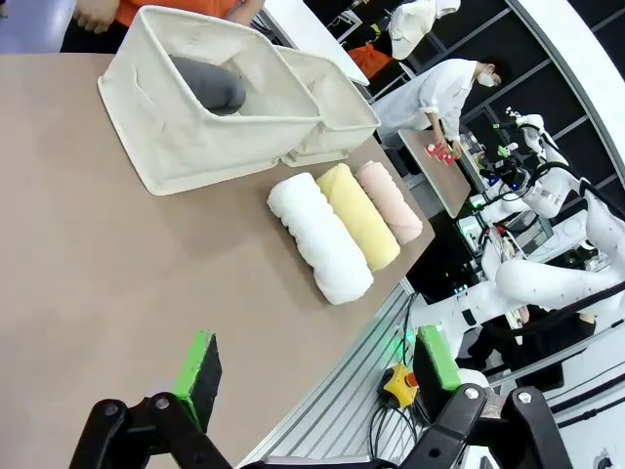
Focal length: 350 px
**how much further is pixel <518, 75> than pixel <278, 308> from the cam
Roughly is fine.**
About 2536 millimeters.

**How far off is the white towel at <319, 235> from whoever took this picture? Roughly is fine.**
About 523 millimeters.

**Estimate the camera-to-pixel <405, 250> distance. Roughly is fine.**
About 869 millimeters.

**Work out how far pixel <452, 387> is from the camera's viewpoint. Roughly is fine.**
About 97 millimeters.

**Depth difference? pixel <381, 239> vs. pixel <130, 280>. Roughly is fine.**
About 310 millimeters.

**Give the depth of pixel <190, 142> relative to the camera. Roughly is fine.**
About 367 millimeters.

